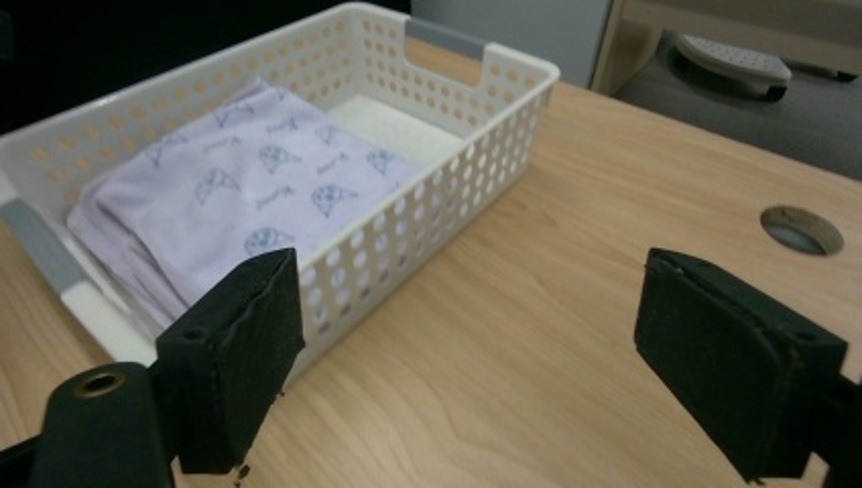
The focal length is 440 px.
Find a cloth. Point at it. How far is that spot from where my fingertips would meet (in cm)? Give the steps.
Where the fingertips would meet: at (464, 277), depth ≈ 11.2 cm
Cloth: at (255, 181), depth ≈ 29.3 cm
Ahead = object depth − fingertip depth = 29.3 − 11.2 = 18.1 cm
Right of the fingertips ≈ -12.5 cm
Down from the fingertips ≈ -5.0 cm
Straight-line distance = √(ahead² + right² + down²) = √(18.1² + (-12.5)² + (-5.0)²) = 22.6 cm
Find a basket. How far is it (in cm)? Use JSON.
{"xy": [456, 127], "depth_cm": 37.2}
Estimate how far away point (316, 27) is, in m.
0.359
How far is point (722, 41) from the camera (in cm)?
110.5
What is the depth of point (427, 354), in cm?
24.2
